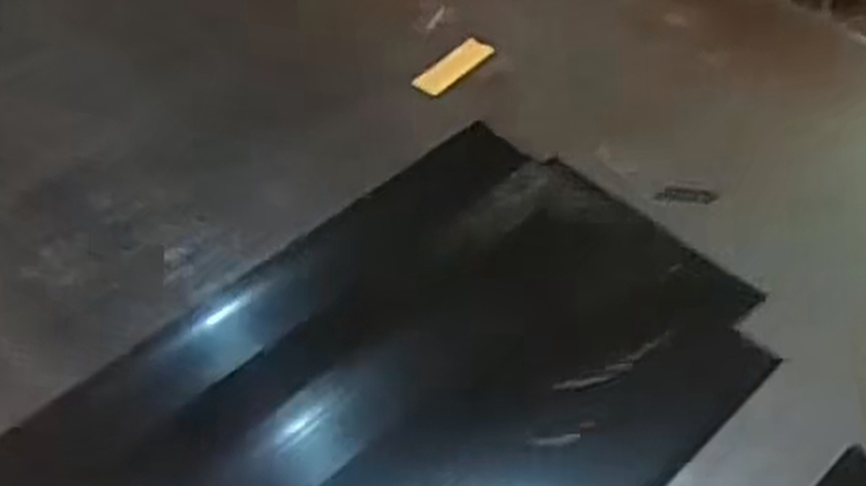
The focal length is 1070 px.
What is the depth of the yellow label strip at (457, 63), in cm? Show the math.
Edges: (421, 91), (485, 43)
True span ≈ 7.1 cm
Span in the image = sqrt((485 - 421)^2 + (91 - 43)^2) = 80 px
Depth = focal length * true span / span in the image = 1070 * 7.1 / 80 = 95.0 cm
